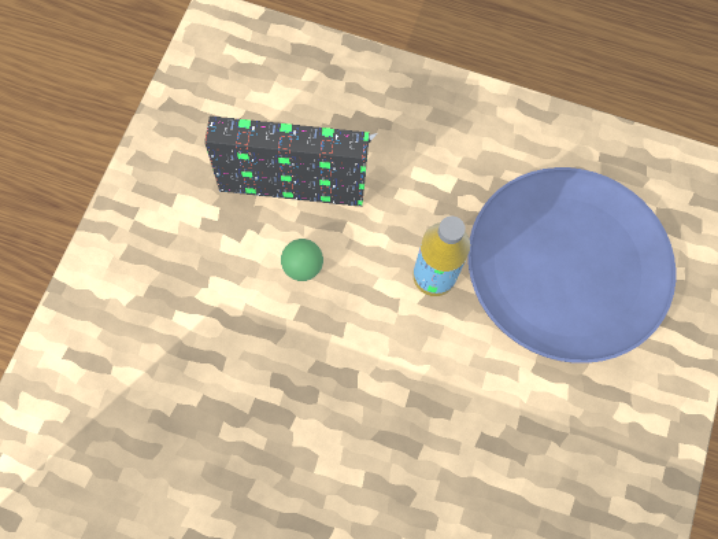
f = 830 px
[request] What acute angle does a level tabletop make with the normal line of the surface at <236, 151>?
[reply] around 1 degree
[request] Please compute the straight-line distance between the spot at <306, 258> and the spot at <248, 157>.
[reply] around 14.9 centimeters
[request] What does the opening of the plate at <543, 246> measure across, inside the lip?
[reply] around 26.9 centimeters
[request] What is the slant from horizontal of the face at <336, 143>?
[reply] around 0 degrees
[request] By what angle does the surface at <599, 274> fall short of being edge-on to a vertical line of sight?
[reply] around 90 degrees
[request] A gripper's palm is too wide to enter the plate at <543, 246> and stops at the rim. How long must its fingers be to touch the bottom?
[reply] around 1.8 centimeters
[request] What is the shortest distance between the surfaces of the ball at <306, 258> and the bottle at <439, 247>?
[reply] around 12.2 centimeters
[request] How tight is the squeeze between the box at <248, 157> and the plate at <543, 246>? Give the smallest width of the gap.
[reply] around 15.3 centimeters
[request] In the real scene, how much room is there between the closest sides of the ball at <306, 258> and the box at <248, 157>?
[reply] around 6.9 centimeters
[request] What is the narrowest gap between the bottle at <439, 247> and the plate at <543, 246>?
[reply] around 1.4 centimeters
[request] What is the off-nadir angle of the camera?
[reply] around 19 degrees
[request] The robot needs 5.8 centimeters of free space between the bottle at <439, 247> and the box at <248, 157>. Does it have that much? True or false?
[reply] true
